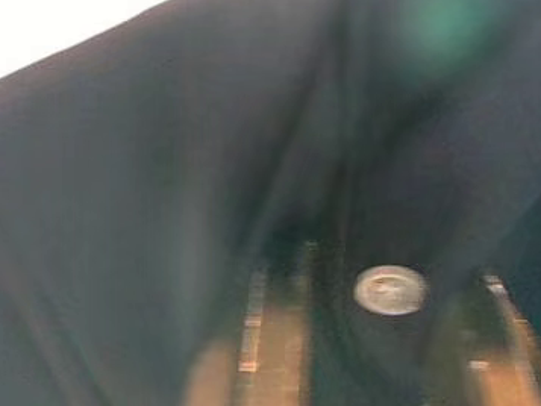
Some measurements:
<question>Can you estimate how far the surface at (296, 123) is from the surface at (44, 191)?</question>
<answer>I'd say 4.9 cm.</answer>
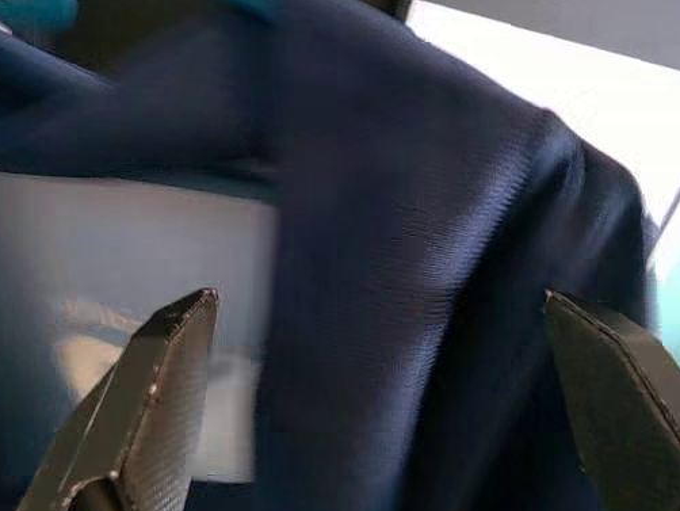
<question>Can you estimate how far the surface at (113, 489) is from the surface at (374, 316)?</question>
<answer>I'd say 5.7 cm.</answer>
